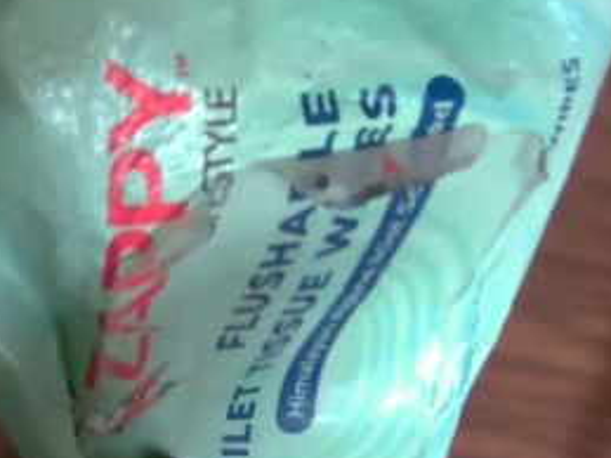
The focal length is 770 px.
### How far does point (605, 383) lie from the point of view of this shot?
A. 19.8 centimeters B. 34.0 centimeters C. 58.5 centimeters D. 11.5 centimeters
A. 19.8 centimeters

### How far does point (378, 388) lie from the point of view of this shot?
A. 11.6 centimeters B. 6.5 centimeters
A. 11.6 centimeters

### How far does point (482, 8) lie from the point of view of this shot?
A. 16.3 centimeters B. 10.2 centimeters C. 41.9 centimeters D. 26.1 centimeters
B. 10.2 centimeters

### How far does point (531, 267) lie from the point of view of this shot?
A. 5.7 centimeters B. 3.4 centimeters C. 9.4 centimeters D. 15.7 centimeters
D. 15.7 centimeters

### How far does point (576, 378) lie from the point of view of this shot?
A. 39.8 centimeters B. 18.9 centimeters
B. 18.9 centimeters

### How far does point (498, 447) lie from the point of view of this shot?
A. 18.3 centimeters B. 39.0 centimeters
A. 18.3 centimeters

